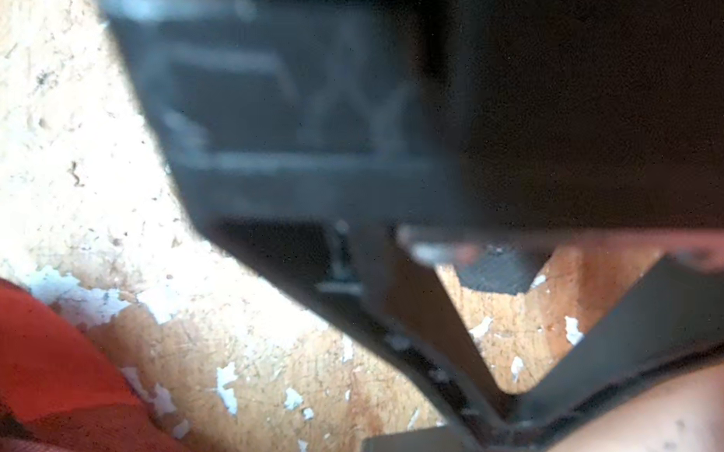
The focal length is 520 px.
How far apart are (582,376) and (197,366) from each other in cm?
12.7

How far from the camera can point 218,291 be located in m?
0.167

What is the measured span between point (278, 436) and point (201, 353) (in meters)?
0.034

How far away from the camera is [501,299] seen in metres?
0.153

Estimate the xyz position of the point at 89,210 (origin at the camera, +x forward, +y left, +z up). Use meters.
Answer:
(0.175, 0.082, 0.004)

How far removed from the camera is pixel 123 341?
170 mm

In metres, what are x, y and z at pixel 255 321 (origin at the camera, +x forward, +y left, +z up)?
(0.165, 0.032, -0.028)

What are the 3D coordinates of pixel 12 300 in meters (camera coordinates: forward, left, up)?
(0.152, 0.092, -0.019)

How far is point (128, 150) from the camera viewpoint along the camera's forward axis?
175mm

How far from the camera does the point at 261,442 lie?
16.1 centimetres

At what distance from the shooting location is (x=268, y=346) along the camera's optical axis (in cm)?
16.3

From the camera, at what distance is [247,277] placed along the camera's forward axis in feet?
0.544

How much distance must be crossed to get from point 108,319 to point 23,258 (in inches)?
1.26

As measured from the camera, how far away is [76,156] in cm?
17.7

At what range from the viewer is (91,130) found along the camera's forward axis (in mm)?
177
